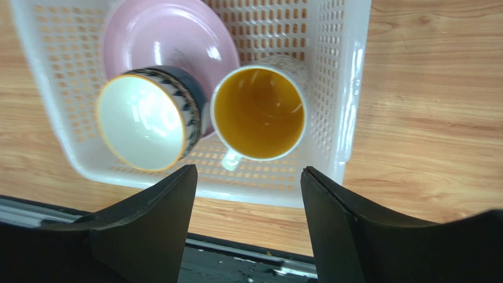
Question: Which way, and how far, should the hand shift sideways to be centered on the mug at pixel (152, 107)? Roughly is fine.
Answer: It's 10cm to the left.

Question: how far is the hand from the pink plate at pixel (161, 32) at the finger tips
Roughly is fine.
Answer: The fingertips are 28cm from the pink plate at pixel (161, 32).

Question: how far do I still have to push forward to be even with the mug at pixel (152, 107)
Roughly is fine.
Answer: The mug at pixel (152, 107) is 12cm ahead.

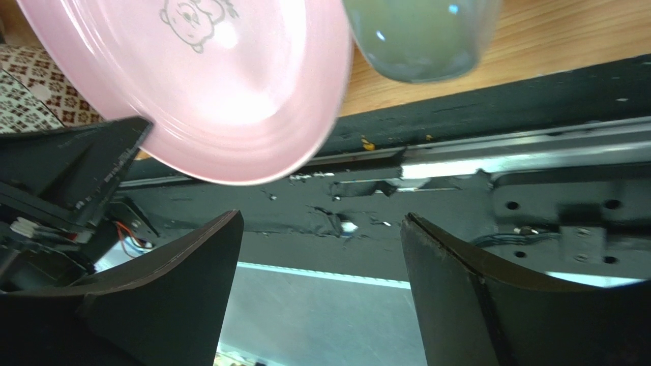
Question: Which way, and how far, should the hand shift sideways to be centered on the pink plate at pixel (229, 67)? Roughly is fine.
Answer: It's 5cm to the left.

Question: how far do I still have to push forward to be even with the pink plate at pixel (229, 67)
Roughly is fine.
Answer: The pink plate at pixel (229, 67) is 10cm ahead.

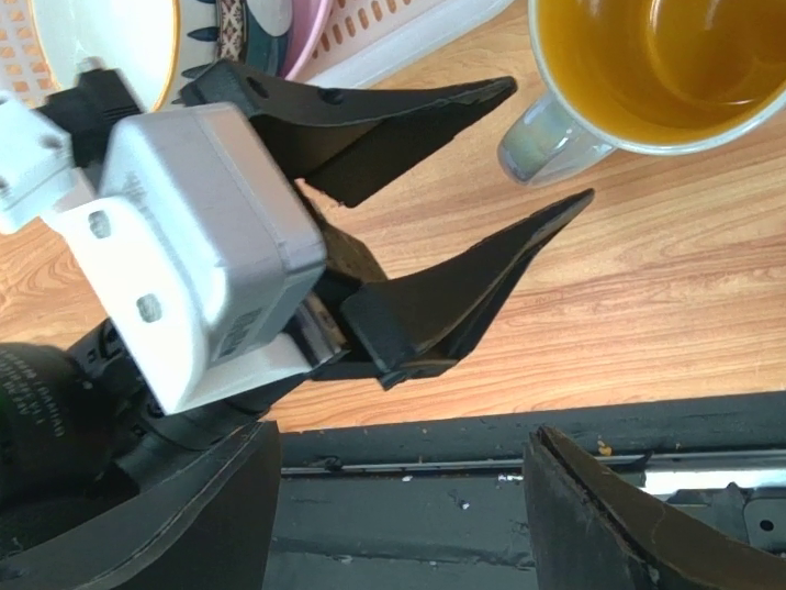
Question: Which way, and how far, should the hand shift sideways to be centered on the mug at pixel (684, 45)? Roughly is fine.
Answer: It's 12cm to the right.

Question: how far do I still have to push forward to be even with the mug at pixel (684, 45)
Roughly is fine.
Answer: The mug at pixel (684, 45) is 21cm ahead.

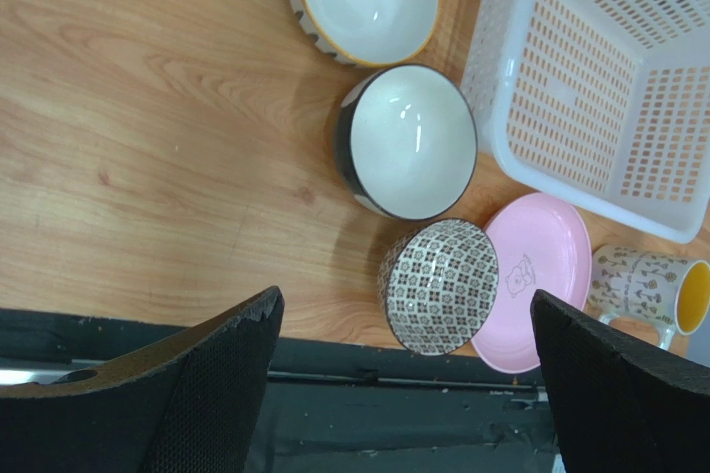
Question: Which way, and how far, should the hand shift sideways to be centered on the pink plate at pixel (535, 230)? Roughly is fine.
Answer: It's 14cm to the right.

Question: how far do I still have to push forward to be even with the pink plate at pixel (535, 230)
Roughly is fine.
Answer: The pink plate at pixel (535, 230) is 24cm ahead.

